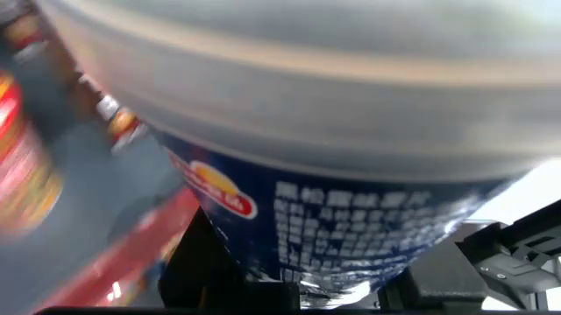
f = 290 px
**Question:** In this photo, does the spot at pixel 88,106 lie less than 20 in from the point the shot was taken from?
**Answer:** yes

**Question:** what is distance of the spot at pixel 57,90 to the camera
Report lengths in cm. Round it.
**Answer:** around 29 cm

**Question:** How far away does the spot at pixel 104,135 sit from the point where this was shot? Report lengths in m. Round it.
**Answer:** around 0.29 m

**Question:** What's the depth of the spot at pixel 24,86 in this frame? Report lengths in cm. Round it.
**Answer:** around 27 cm

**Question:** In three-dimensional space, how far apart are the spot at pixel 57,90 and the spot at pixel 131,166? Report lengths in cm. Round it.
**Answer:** around 11 cm

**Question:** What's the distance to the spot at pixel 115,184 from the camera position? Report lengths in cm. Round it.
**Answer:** around 29 cm

